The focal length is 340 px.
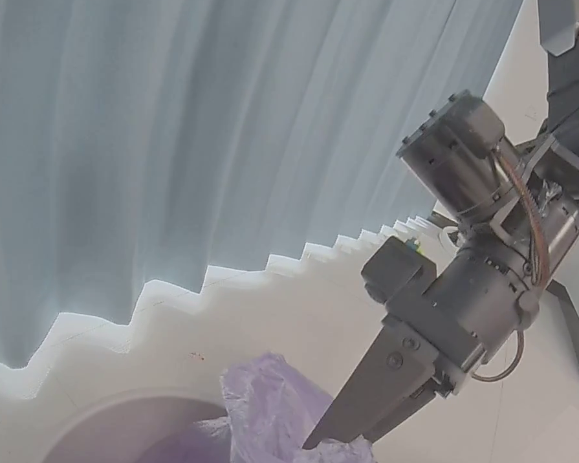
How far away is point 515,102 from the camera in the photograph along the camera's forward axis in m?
1.755

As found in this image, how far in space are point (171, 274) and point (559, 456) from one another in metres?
1.076

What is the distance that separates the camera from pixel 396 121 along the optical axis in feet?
3.911

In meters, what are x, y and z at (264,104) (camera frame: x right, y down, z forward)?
(-0.058, -0.285, 0.753)

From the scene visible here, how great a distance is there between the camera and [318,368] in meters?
0.693

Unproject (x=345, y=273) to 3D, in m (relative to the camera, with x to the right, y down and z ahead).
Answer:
(0.193, 0.146, 1.159)

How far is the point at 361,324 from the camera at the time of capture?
35.27 inches

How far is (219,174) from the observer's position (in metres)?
0.678

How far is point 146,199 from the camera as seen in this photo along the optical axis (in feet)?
2.182

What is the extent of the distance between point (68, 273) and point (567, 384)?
4.859ft

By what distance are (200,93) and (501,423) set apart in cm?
99.5

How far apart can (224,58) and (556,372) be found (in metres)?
1.374

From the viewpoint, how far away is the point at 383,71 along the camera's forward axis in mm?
962

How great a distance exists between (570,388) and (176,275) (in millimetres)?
1312

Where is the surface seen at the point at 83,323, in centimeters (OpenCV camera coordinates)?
(-43.4, 17.2, 62.9)

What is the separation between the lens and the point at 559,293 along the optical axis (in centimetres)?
168.0

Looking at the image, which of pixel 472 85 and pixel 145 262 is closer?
pixel 145 262

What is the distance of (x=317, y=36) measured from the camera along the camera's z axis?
707mm

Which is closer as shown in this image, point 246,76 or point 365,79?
point 246,76

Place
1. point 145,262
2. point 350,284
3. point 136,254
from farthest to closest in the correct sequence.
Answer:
point 350,284
point 145,262
point 136,254

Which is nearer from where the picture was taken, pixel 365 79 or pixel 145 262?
pixel 145 262

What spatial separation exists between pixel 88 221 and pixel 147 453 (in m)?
0.400

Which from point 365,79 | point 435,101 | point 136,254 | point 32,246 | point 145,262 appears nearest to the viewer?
point 32,246
